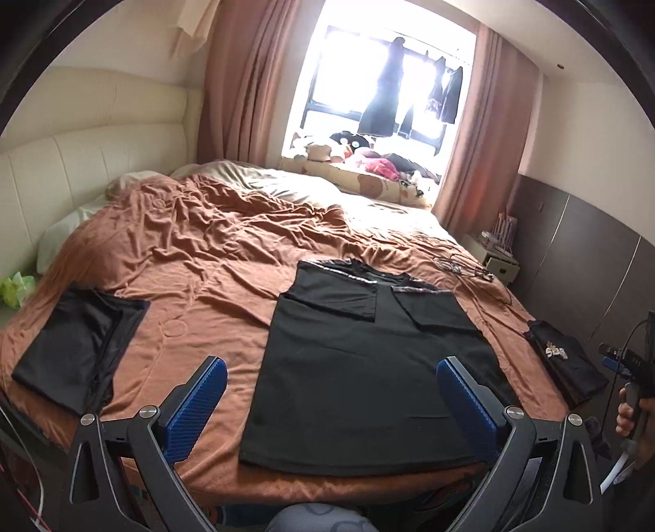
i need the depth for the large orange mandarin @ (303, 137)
No large orange mandarin in view, so I can't say.
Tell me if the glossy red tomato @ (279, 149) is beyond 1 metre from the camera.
I don't see any glossy red tomato in this image.
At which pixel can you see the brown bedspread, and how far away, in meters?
(213, 261), 0.655 metres
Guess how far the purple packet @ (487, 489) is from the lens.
I can't tell, because I don't see any purple packet.
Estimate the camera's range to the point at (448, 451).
Roughly 0.306 metres from the viewpoint.
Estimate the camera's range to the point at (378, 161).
Approximately 1.780 metres.
